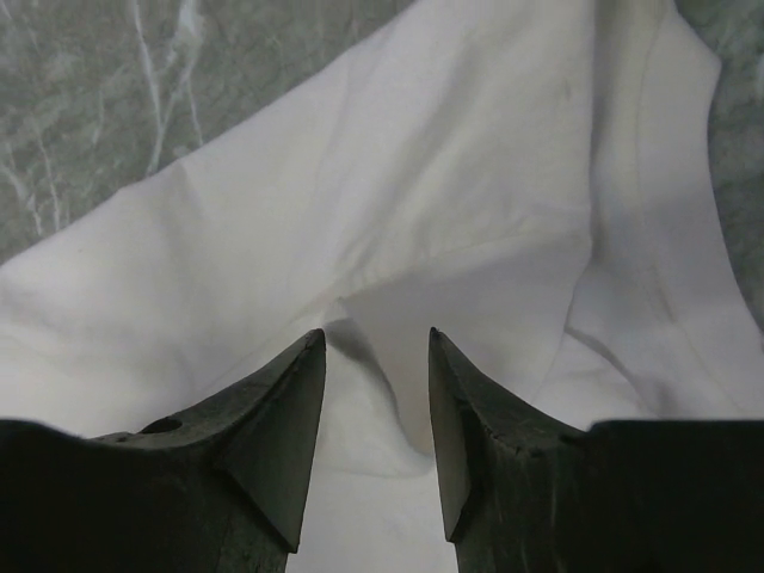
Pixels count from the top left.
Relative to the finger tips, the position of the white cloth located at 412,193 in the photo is higher.
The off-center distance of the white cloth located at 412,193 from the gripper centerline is 1.3 cm right.
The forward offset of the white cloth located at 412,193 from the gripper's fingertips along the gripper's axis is 6.8 cm.
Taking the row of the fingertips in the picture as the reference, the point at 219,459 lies below it.
